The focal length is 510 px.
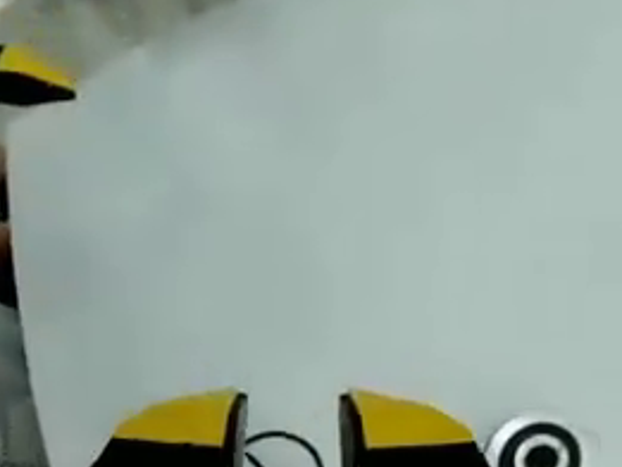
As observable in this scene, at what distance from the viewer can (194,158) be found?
34.4 centimetres

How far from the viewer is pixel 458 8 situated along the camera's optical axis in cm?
40.3

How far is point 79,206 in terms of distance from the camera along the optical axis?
0.34 meters

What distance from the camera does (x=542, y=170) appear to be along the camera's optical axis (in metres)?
0.26

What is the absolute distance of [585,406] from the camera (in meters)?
0.18

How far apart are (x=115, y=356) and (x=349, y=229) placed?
14.2 cm

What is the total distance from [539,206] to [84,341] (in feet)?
0.84

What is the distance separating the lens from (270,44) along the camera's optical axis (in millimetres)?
433

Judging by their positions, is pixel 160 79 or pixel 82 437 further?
pixel 160 79

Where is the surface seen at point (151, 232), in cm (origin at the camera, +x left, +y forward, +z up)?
(9.9, 30.5, -0.1)

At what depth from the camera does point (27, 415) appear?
247 mm

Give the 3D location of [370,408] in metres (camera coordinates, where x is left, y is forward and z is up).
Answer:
(-0.013, 0.104, -0.038)

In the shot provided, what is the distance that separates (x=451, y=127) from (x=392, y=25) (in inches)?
6.12

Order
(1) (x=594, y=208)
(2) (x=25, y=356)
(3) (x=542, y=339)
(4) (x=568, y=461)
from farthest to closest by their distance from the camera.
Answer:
1. (2) (x=25, y=356)
2. (1) (x=594, y=208)
3. (3) (x=542, y=339)
4. (4) (x=568, y=461)

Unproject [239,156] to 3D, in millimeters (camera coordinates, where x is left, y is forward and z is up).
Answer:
(48, 334, 52)

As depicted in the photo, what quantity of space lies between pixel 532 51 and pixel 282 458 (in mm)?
323

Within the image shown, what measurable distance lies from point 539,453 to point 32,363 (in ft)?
0.85

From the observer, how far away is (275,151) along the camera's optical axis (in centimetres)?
32.8

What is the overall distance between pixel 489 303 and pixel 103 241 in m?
0.23

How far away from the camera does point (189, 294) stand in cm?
26.6

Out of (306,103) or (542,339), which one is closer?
(542,339)

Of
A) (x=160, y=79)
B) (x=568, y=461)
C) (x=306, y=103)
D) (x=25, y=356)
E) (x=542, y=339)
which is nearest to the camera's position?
(x=568, y=461)

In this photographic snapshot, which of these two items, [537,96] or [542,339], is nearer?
[542,339]
